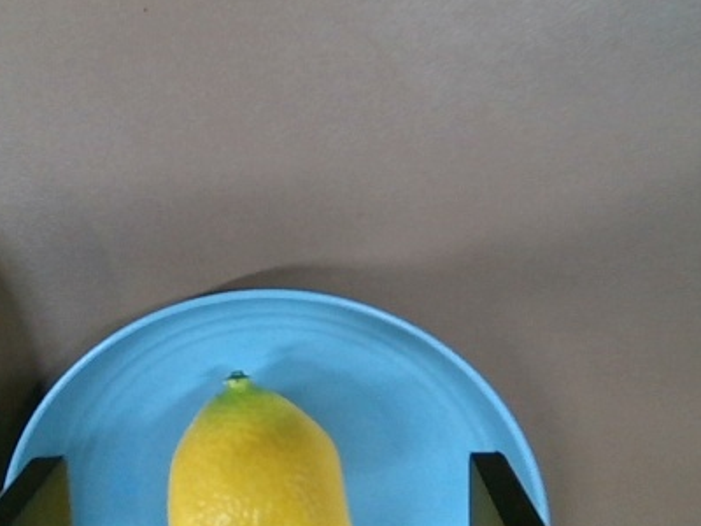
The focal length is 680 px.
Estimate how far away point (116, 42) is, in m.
0.24
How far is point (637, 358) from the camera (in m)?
0.25
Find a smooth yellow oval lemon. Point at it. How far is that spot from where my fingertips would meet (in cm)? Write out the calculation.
Where the fingertips would meet: pixel (271, 463), depth ≈ 16.4 cm
Smooth yellow oval lemon: pixel (261, 512), depth ≈ 19.5 cm
Ahead = object depth - fingertip depth = 19.5 - 16.4 = 3.1 cm
Right of the fingertips ≈ -0.5 cm
Down from the fingertips ≈ 2.6 cm
Straight-line distance = √(ahead² + right² + down²) = √(3.1² + (-0.5)² + 2.6²) = 4.1 cm
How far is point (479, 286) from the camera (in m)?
0.25
